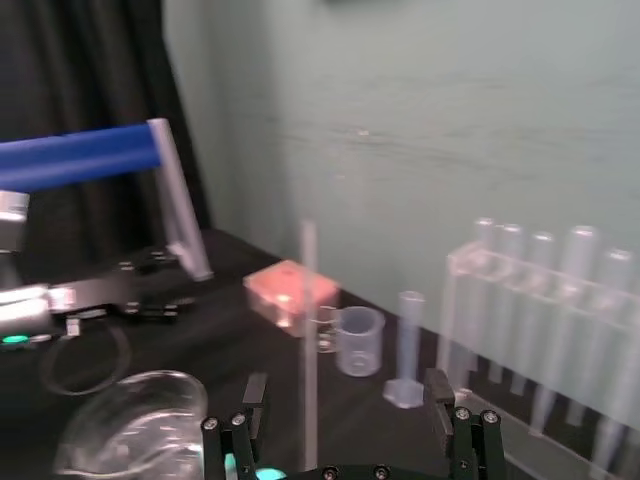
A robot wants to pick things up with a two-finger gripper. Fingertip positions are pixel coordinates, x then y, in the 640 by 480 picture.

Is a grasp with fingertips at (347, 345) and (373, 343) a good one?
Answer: No

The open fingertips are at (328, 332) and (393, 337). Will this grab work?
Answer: Yes

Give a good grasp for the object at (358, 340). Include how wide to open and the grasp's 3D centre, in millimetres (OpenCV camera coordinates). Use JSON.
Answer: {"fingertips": [[332, 343], [387, 339]], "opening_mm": 67, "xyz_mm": [43, 115, 475]}

